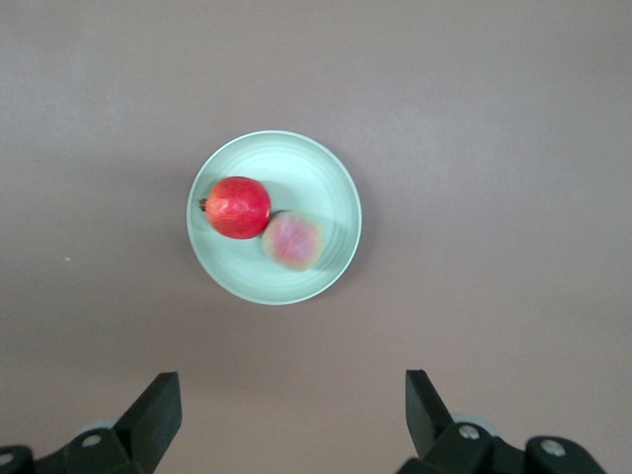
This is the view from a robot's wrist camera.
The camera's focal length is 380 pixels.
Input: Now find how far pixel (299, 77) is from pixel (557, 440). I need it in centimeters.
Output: 46.7 centimeters
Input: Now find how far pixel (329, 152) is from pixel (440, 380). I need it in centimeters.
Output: 35.4 centimeters
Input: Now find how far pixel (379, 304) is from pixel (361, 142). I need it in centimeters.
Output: 21.9 centimeters
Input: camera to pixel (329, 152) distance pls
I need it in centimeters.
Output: 47.0 centimeters
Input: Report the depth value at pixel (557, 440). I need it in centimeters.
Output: 9.6 centimeters
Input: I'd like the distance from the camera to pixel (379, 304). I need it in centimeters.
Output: 52.6 centimeters
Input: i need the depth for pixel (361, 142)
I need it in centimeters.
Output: 48.8 centimeters
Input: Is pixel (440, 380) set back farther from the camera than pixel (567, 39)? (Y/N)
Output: Y
